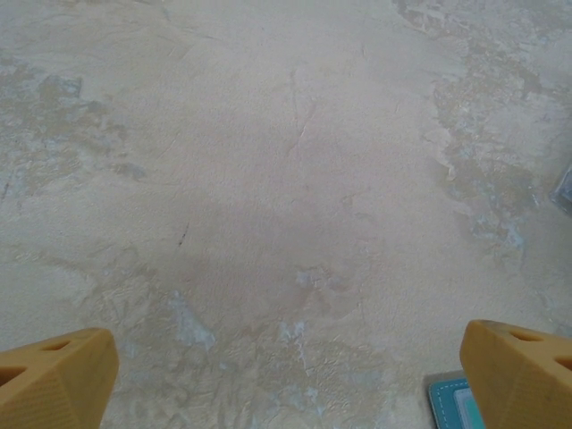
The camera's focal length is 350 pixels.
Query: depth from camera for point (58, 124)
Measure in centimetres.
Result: 22
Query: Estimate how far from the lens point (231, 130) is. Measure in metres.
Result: 0.24
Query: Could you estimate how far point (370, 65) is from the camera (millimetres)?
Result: 295
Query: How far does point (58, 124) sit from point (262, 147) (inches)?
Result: 5
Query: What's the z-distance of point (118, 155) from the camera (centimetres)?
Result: 21
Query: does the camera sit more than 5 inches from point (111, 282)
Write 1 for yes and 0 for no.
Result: 1
